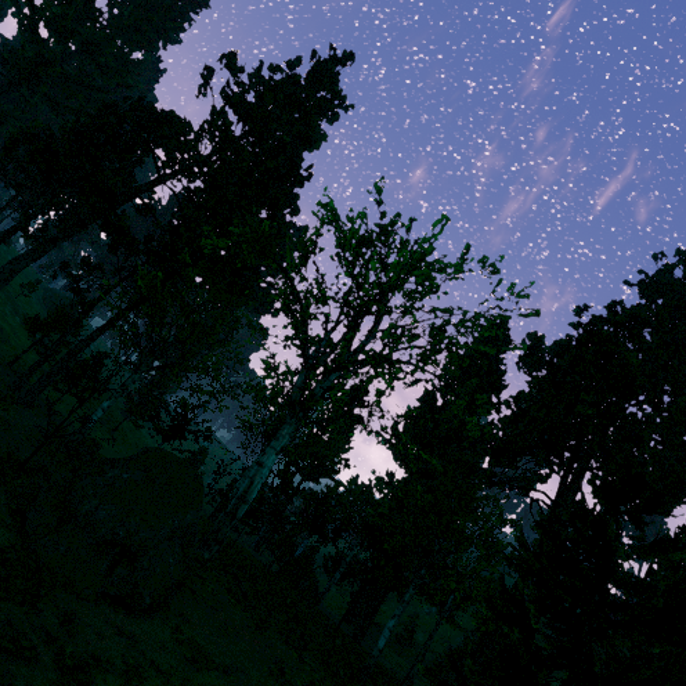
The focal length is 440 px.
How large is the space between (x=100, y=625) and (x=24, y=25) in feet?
273

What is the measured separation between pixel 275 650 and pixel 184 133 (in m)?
39.2

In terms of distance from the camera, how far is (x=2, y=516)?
44.8ft

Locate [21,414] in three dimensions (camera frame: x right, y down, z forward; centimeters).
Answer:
(-2026, 455, 2686)

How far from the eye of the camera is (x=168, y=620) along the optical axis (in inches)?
584

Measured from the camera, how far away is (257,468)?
2227 centimetres

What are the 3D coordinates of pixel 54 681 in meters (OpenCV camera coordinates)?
(-6.02, 7.07, 8.79)

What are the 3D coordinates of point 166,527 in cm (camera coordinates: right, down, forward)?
(-680, 713, 1653)

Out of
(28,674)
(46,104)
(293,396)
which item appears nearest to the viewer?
(28,674)

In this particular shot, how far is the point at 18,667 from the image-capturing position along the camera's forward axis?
8226 mm

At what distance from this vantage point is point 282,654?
16.8m

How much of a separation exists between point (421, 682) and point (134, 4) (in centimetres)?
9537

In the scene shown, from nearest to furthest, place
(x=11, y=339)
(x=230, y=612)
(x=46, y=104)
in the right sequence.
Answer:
(x=230, y=612)
(x=11, y=339)
(x=46, y=104)

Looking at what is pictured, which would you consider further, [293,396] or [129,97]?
[129,97]

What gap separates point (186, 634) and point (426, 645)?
46.2ft

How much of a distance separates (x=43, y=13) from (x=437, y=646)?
98.1 meters

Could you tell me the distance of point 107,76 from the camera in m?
67.6

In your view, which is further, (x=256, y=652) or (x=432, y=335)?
(x=432, y=335)

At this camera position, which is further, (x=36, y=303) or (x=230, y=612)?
(x=36, y=303)

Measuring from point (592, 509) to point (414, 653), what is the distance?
133 ft

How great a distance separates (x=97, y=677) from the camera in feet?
33.3

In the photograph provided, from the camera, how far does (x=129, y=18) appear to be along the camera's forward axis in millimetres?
65768

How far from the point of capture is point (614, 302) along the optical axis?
26.4 m
